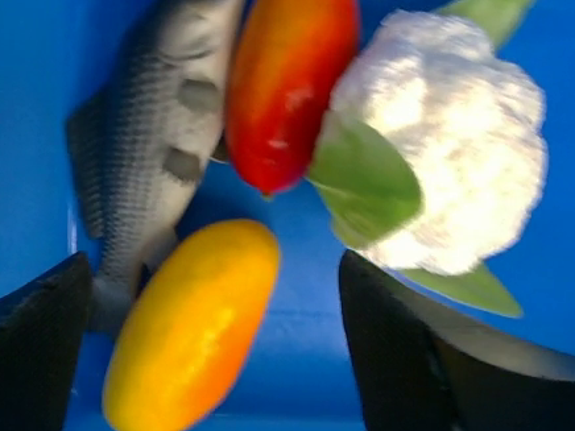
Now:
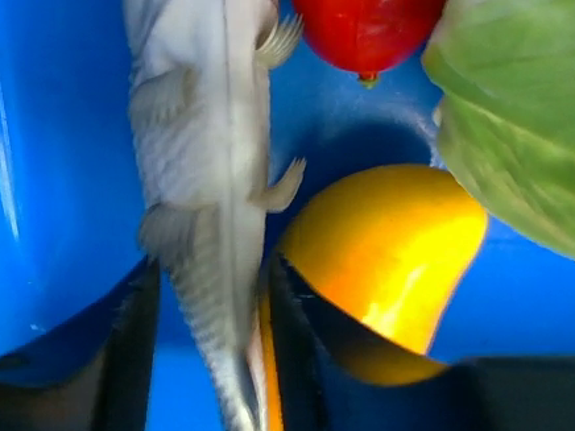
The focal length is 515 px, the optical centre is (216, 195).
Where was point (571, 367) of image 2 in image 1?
on the gripper
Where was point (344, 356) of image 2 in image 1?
on the gripper
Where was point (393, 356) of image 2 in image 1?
on the gripper
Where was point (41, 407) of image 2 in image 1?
on the gripper
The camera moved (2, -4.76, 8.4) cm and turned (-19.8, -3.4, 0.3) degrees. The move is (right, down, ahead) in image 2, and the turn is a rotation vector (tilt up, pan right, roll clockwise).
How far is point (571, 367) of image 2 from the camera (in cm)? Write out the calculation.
Same point in image 1: it moves with the camera, so can't triangulate
Depth by eye ≈ 3.3 cm
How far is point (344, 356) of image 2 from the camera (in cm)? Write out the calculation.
Same point in image 1: it moves with the camera, so can't triangulate
Depth by eye ≈ 7.6 cm
